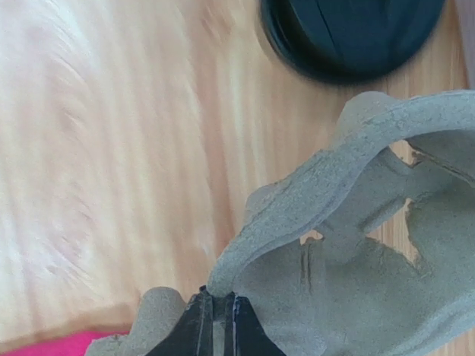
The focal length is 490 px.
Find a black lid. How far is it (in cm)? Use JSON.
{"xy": [349, 26], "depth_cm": 21.8}
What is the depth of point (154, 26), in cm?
30.3
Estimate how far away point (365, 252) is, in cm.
18.1
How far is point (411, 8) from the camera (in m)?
0.220
